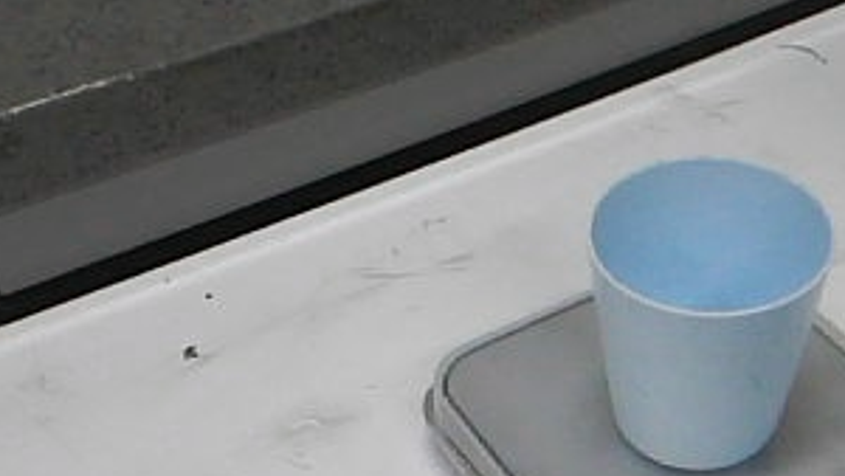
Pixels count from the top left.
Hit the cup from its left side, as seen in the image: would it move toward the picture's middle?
no
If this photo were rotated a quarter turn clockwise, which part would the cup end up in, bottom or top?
bottom
